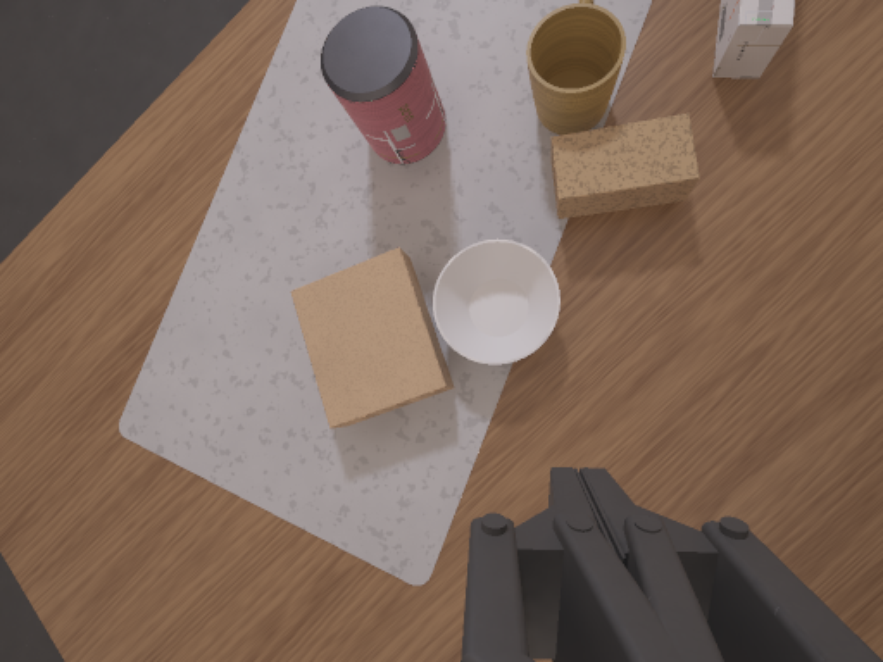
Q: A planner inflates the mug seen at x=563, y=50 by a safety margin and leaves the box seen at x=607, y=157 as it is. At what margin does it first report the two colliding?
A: 0.7in.
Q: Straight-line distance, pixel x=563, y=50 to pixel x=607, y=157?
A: 4.2in.
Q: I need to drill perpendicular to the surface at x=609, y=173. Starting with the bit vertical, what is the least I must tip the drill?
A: 0°.
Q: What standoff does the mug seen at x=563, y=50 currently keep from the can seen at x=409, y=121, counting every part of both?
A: 2.9in.
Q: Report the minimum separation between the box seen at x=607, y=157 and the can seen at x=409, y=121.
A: 3.9in.
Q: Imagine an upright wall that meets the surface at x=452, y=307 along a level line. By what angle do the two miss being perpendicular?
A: 52°.
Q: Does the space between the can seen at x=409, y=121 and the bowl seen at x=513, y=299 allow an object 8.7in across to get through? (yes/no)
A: No.
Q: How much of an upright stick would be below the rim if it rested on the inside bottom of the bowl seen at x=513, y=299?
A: 1.2in.
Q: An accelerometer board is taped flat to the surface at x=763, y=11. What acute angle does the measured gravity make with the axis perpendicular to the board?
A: 0°.
